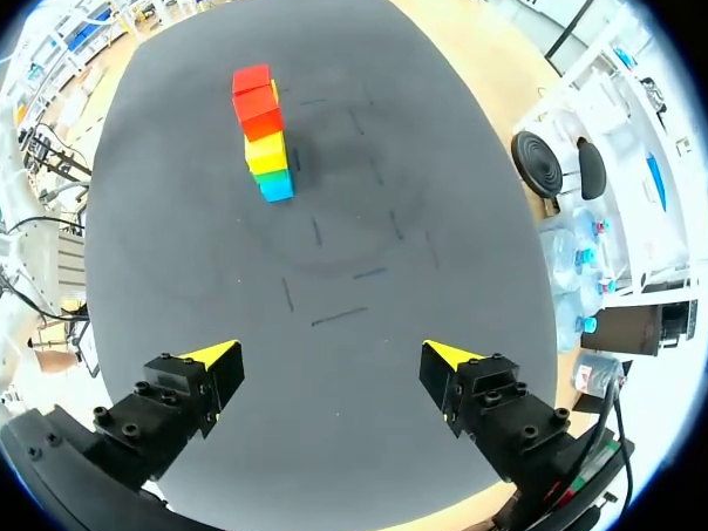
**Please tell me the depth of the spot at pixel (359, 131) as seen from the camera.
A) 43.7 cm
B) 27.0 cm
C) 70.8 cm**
B

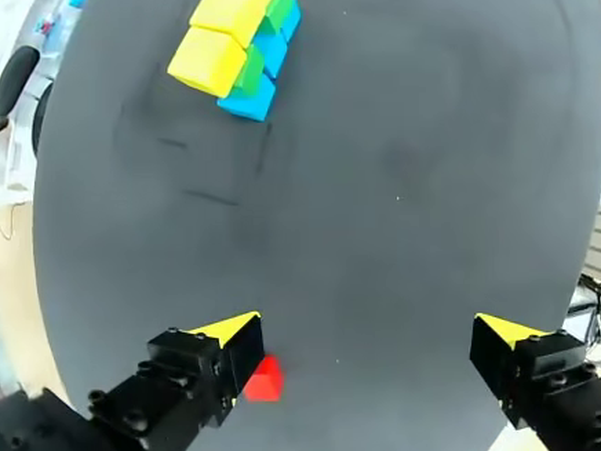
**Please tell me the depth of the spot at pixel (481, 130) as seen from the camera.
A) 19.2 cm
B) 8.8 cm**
A

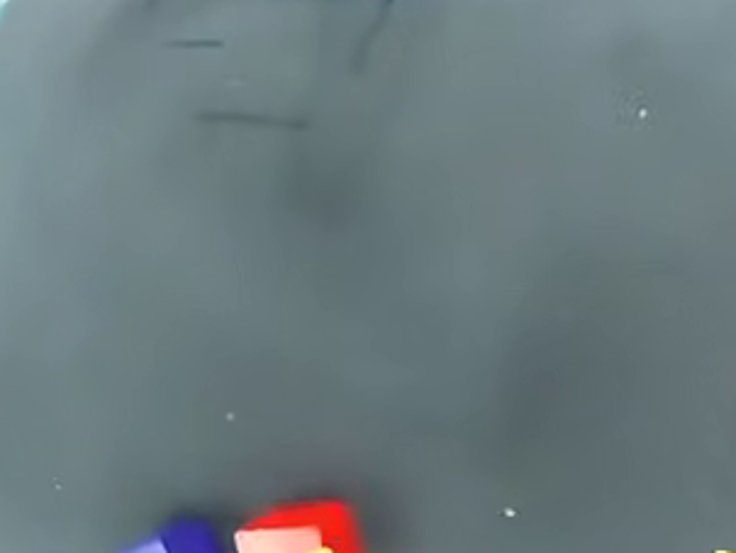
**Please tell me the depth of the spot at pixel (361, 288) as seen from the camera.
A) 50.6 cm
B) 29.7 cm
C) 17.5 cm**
C

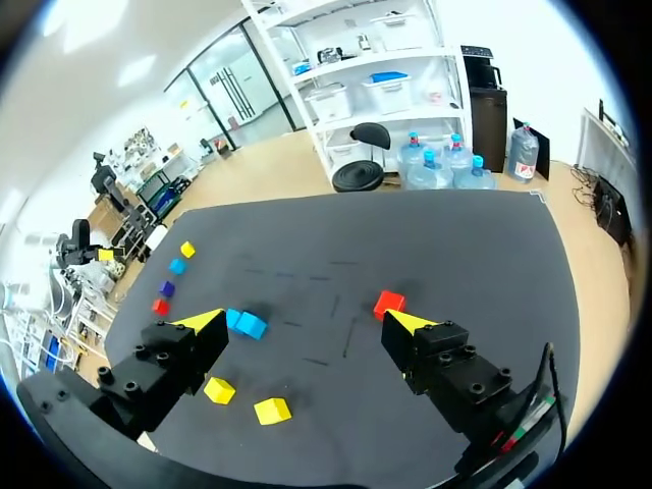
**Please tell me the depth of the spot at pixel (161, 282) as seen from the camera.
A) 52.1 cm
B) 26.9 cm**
A

